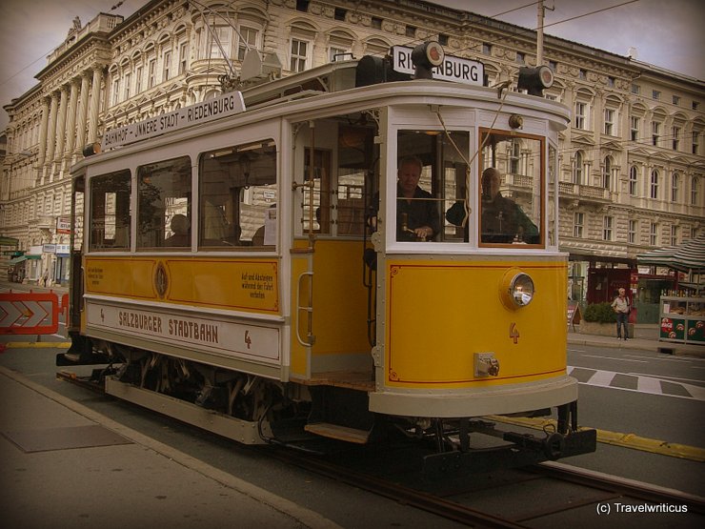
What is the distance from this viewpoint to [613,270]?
29672mm

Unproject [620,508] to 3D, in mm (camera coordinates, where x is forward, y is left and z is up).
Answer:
(5773, -2080, -1891)

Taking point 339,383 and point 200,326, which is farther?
point 200,326

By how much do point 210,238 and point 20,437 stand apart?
262 centimetres

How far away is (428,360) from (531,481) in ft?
5.66

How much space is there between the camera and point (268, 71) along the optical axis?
28.5 feet

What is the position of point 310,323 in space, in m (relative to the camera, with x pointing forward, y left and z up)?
(6.56, 0.37, -0.52)

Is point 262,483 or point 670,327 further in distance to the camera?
point 670,327

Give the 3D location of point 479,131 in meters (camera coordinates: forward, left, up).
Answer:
(6.01, -1.03, 1.08)

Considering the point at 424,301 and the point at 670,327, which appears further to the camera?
the point at 670,327

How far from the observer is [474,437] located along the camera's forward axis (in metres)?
8.26

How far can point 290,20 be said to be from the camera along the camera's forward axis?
36.4ft

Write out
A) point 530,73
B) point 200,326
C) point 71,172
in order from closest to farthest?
point 530,73
point 200,326
point 71,172

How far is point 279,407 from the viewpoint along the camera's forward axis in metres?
7.21

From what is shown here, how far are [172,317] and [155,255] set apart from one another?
82 centimetres

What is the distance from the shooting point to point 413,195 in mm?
6141

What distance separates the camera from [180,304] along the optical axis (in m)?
8.17

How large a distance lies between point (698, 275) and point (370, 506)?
2070cm

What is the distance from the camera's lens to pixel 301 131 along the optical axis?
267 inches

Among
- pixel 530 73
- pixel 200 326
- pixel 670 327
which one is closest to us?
pixel 530 73

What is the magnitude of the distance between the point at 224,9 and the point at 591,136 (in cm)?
1986

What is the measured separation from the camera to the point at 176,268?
8242 millimetres

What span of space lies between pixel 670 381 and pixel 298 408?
29.1ft
